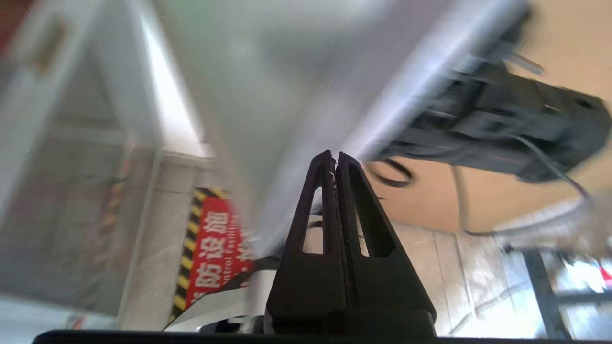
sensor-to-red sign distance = 1.33 meters
